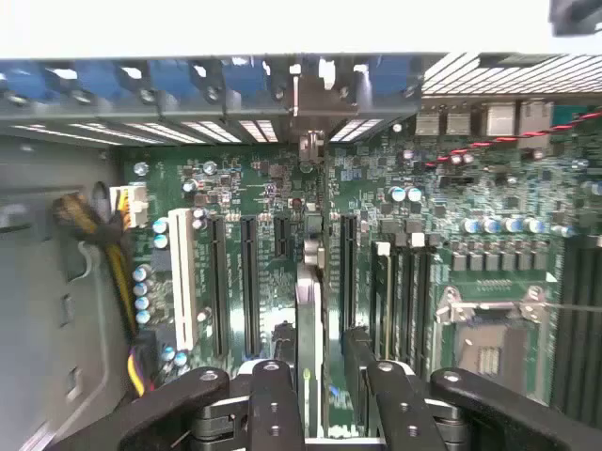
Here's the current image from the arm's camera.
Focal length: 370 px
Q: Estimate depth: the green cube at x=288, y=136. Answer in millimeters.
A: This image doesn't seem to have a green cube in it.
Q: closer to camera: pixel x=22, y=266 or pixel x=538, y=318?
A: Pixel x=22, y=266.
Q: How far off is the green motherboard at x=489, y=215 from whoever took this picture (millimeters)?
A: 232 millimetres.
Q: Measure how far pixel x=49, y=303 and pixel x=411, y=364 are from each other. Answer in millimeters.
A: 210 millimetres.
